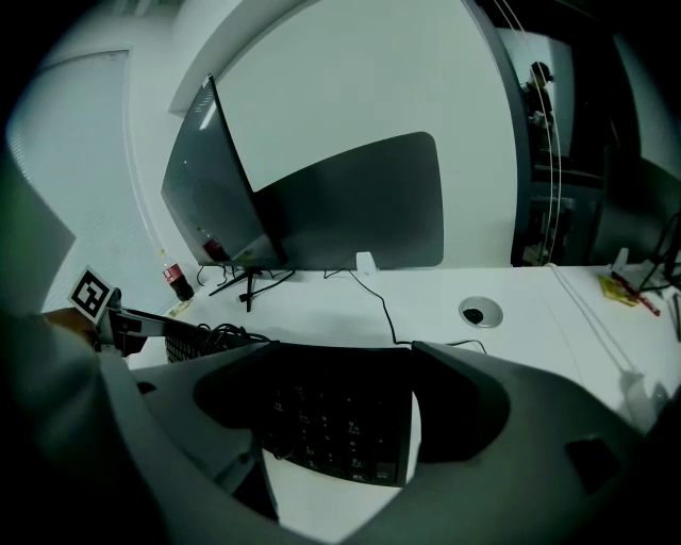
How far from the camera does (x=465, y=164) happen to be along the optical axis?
0.629ft

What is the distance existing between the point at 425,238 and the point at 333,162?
21.7cm

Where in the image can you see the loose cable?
(218,340)

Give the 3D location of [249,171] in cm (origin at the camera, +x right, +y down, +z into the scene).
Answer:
(-24.7, -25.7, 36.0)

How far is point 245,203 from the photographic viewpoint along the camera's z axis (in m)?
0.241

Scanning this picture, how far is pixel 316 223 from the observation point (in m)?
0.350

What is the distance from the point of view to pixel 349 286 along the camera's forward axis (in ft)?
1.148

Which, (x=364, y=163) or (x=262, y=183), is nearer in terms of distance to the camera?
(x=364, y=163)

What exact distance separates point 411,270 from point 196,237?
0.660 meters

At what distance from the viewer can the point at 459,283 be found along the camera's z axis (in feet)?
0.847

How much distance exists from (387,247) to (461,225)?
0.474 ft

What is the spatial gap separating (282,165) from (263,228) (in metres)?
0.180

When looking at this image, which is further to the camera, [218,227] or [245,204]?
[218,227]

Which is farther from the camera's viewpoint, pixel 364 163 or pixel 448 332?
pixel 364 163

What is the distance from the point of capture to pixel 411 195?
0.796ft

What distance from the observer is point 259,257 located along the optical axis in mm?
319

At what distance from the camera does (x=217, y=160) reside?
205 mm

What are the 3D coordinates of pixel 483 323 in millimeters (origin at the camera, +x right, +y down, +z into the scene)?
(199, 77, 177)
